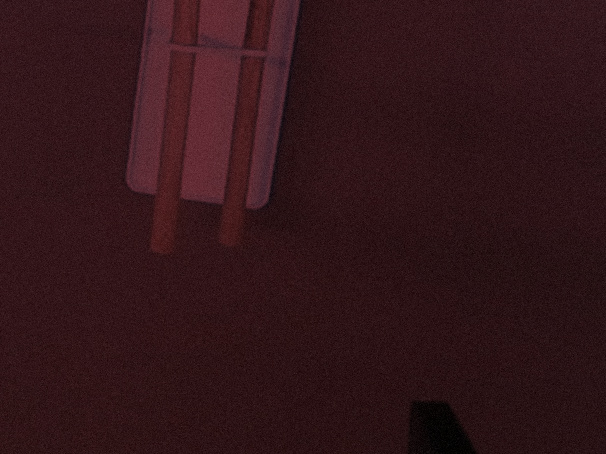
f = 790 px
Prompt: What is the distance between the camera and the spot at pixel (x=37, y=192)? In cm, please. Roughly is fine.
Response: That's 57 centimetres.

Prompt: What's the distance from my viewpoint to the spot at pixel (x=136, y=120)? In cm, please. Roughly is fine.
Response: 55 centimetres.

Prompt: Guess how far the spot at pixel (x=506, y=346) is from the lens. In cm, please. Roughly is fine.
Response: Maybe 63 centimetres.

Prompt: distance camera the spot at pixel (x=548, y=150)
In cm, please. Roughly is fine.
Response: Roughly 59 centimetres from the viewpoint.

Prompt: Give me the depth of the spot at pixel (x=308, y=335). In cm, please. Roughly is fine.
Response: It's about 62 centimetres away.

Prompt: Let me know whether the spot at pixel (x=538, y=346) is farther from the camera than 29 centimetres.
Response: yes

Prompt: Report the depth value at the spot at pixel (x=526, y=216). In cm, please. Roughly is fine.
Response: Maybe 60 centimetres.

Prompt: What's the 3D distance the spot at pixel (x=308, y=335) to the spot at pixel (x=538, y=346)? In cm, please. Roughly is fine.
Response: Roughly 18 centimetres.

